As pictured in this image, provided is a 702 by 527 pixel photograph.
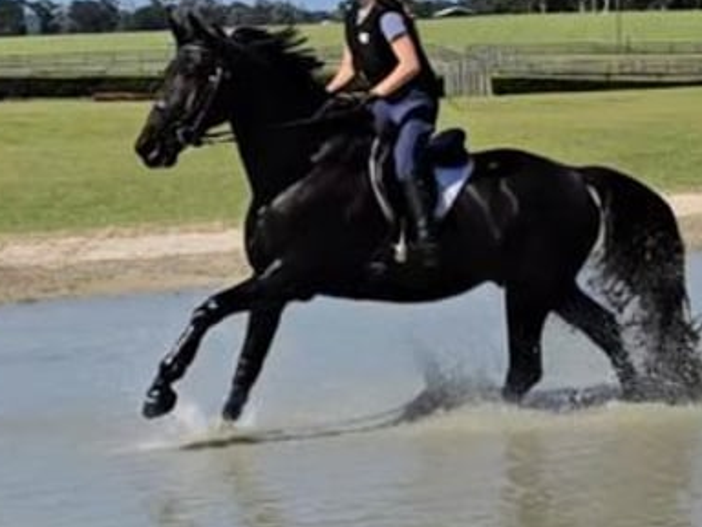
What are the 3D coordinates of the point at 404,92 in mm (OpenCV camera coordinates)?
(263, -833, 11311)

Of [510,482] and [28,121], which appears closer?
[510,482]

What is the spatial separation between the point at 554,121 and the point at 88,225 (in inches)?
623

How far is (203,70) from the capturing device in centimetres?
1133

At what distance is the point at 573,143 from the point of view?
33994 millimetres

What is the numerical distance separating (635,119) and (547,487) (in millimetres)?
30079

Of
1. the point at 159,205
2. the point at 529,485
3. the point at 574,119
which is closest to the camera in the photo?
the point at 529,485

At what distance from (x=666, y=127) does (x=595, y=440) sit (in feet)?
86.3

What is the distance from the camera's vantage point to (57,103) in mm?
58677

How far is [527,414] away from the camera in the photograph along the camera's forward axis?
38.3ft

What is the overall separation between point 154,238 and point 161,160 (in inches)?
466

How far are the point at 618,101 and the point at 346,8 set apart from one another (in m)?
36.0

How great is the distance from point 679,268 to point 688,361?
519mm

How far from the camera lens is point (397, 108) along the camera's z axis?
11345mm

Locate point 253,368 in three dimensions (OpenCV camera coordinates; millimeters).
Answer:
(-478, 514, 11403)

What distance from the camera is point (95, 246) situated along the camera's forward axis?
22.4 meters

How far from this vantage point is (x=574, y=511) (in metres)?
9.04

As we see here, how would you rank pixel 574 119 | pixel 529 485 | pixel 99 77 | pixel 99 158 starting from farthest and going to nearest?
1. pixel 99 77
2. pixel 574 119
3. pixel 99 158
4. pixel 529 485

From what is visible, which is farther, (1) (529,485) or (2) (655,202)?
(2) (655,202)

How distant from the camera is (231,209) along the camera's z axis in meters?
26.6

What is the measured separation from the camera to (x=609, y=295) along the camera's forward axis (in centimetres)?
1219

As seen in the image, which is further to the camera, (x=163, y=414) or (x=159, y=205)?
(x=159, y=205)

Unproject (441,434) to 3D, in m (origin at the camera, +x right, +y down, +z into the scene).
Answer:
(0.44, 0.82, 11.21)
